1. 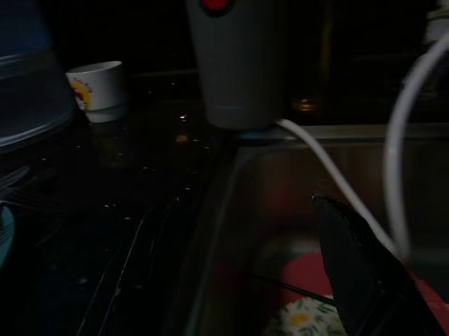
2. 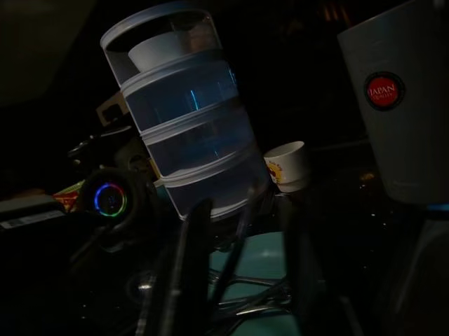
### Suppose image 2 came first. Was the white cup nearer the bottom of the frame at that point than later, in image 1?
yes

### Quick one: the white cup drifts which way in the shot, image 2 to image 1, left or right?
left

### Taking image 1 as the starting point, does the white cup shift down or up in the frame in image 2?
down

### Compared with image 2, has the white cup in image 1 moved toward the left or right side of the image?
left

